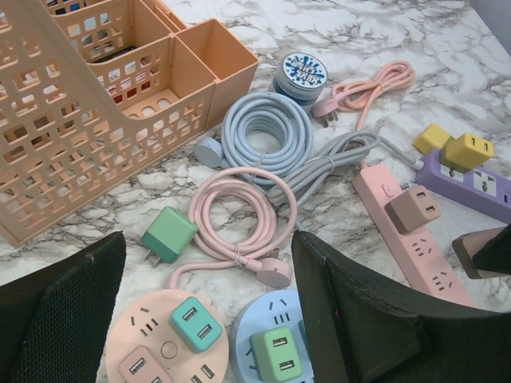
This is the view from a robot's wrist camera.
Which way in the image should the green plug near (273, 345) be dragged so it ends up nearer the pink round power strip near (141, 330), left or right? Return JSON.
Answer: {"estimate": "left"}
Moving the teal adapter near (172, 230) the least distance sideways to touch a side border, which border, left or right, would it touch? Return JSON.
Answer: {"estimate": "left"}
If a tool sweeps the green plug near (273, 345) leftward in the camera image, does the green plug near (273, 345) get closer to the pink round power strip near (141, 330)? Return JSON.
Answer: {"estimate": "yes"}
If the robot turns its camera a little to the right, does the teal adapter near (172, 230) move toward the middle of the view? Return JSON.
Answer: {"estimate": "no"}
